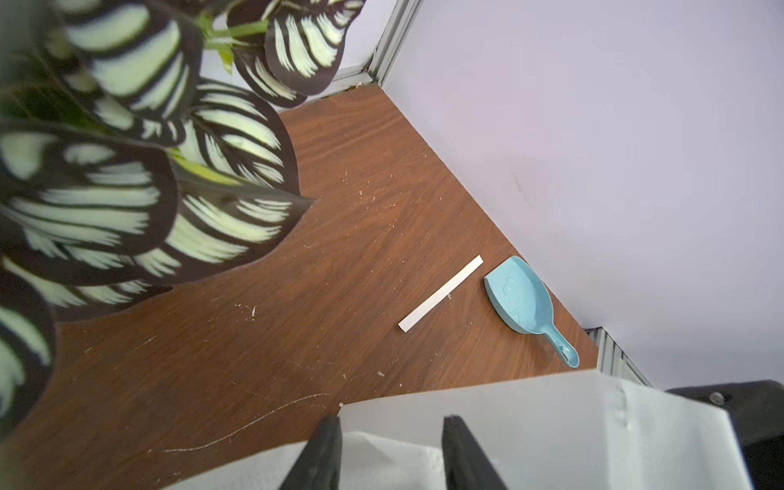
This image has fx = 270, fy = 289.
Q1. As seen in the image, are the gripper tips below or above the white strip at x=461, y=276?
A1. below

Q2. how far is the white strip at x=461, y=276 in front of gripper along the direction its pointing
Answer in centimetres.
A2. 34.4

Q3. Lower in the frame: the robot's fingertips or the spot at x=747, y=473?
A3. the spot at x=747, y=473

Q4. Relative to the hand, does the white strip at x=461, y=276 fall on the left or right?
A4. right

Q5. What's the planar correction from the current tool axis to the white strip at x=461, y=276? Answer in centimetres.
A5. right: 11.7; down: 13.7

